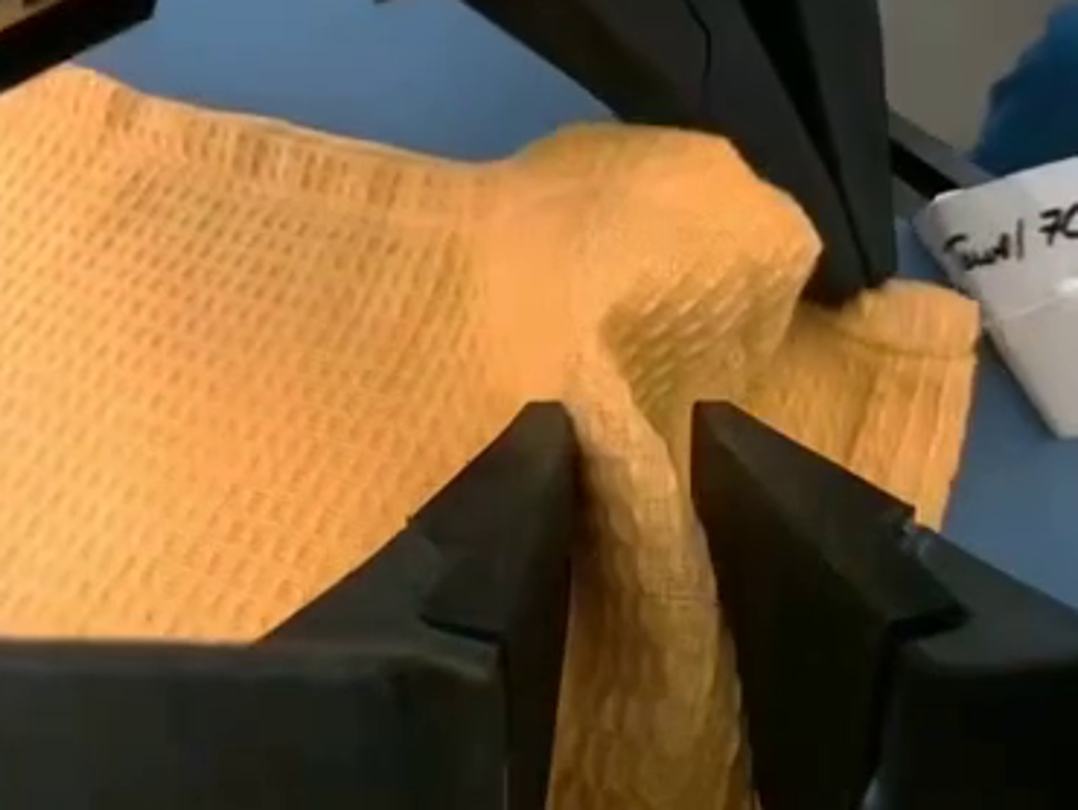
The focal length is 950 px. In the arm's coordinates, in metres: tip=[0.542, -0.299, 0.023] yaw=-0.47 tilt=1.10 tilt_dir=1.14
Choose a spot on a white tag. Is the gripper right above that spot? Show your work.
White tag: pixel (1027, 234)
Where the gripper would land: (633, 461)
Error right in the image ~ 0.054 m
Error up in the image ~ 0.031 m
Image right, in the arm's axes = (cos(yaw), sin(yaw)) = (cos(-0.47), sin(-0.47)) = (0.892, -0.453)
Image up, in the arm's axes = (-sin(yaw), cos(yaw)) = (0.453, 0.892)
Move = error right * image right + error up * image up = 0.054 * (0.892, -0.453) + 0.031 * (0.453, 0.892) = (0.062, 0.003) m
Target = tip + move = (0.542, -0.299) + (0.062, 0.003) = (0.604, -0.296) m
Length of the move = sqrt(0.062**2 + 0.003**2) = 0.062 m
Lined up (within 0.02 m)? 0.062 >= 0.02, so no
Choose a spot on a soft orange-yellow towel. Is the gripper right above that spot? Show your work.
Soft orange-yellow towel: pixel (68, 351)
Where the gripper would land: (633, 461)
Error right in the image ~ -0.083 m
Error up in the image ~ 0.029 m
Image right, in the arm's axes = (cos(yaw), sin(yaw)) = (cos(-0.47), sin(-0.47)) = (0.892, -0.453)
Image up, in the arm's axes = (-sin(yaw), cos(yaw)) = (0.453, 0.892)
Move = error right * image right + error up * image up = -0.083 * (0.892, -0.453) + 0.029 * (0.453, 0.892) = (-0.061, 0.063) m
Target = tip + move = (0.542, -0.299) + (-0.061, 0.063) = (0.481, -0.236) m
Length of the move = sqrt((-0.061)**2 + 0.063**2) = 0.088 m
Lined up (within 0.02 m)? 0.088 >= 0.02, so no
